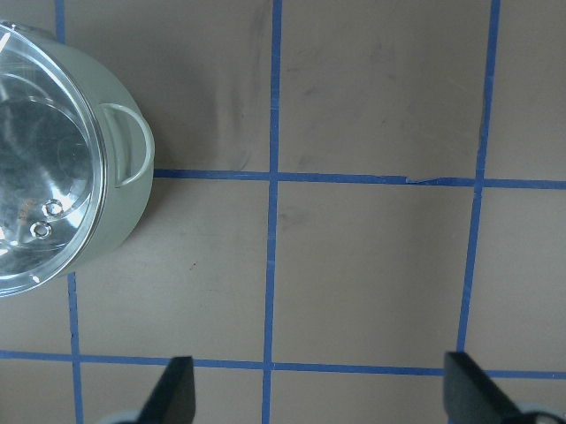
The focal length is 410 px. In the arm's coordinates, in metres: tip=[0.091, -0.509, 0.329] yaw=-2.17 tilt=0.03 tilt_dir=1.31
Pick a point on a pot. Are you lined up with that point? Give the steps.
Pot: at (77, 139)
Spot straight below the gripper: (304, 232)
Gap right in the picture ≈ -0.238 m
Gap up in the picture ≈ 0.110 m
Picture right, in the arm's axes = (cos(yaw), sin(yaw)) = (cos(-2.17), sin(-2.17)) = (-0.564, -0.826)
Picture up, in the arm's axes = (-sin(yaw), cos(yaw)) = (0.826, -0.564)
Move = gap right × picture right + gap up × picture up = -0.238 × (-0.564, -0.826) + 0.110 × (0.826, -0.564) = (0.225, 0.135) m
Target = tip + move = (0.091, -0.509) + (0.225, 0.135) = (0.316, -0.374) m
Length of the move = √(0.225² + 0.135²) = 0.262 m
Lined up (within 0.02 m)? 0.262 ≥ 0.02, so no
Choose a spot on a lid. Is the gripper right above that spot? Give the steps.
Lid: at (51, 168)
Spot straight below the gripper: (304, 232)
Gap right in the picture ≈ -0.268 m
Gap up in the picture ≈ 0.080 m
Picture right, in the arm's axes = (cos(yaw), sin(yaw)) = (cos(-2.17), sin(-2.17)) = (-0.564, -0.826)
Picture up, in the arm's axes = (-sin(yaw), cos(yaw)) = (0.826, -0.564)
Move = gap right × picture right + gap up × picture up = -0.268 × (-0.564, -0.826) + 0.080 × (0.826, -0.564) = (0.217, 0.176) m
Target = tip + move = (0.091, -0.509) + (0.217, 0.176) = (0.308, -0.333) m
Length of the move = √(0.217² + 0.176²) = 0.279 m
Lined up (within 0.02 m)? 0.279 ≥ 0.02, so no
